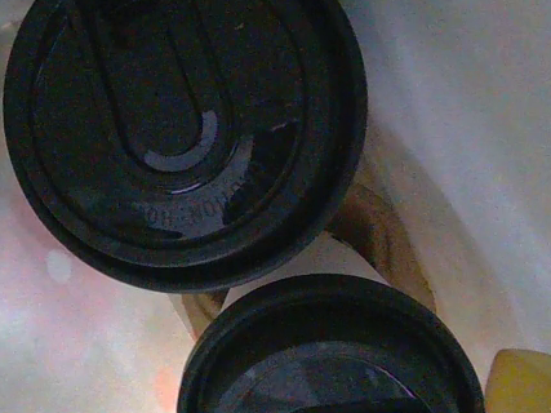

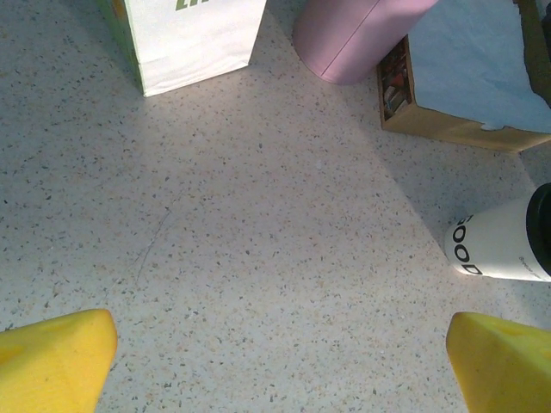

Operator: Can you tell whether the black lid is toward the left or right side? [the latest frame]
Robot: Right.
